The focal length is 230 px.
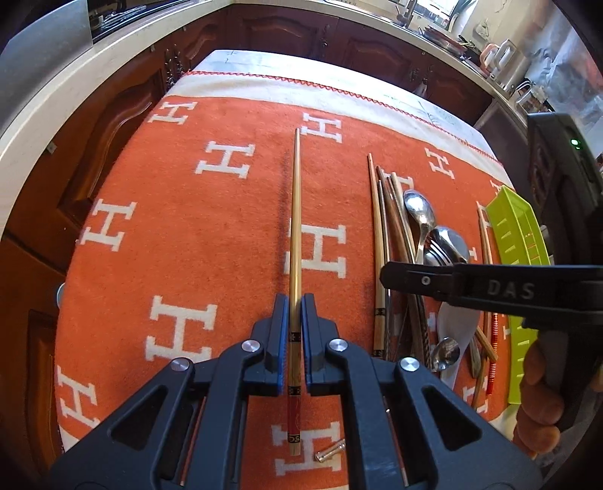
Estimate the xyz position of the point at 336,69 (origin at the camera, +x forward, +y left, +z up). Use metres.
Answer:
(0.348, -0.076, 0.315)

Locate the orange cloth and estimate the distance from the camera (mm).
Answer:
(181, 234), 156 mm

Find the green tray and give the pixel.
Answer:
(516, 241)

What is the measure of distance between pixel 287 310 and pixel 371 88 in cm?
40.6

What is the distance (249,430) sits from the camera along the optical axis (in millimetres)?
107

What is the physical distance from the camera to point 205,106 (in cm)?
22.4

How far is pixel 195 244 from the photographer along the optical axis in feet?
0.510

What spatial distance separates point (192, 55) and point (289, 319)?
1.937ft

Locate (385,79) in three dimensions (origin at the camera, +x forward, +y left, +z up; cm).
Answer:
(68.3, -34.2, 60.1)

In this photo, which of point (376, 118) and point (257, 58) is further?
point (257, 58)

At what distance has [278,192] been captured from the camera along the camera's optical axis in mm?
188

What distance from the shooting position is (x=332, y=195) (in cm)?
19.9

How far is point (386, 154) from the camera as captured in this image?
24.5 cm

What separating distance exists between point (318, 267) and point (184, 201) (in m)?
0.117

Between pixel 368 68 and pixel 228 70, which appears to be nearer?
pixel 228 70

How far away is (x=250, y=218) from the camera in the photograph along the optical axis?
173 mm

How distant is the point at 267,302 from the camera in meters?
0.149

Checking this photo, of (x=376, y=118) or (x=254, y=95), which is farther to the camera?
(x=376, y=118)

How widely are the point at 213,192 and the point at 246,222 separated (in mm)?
39
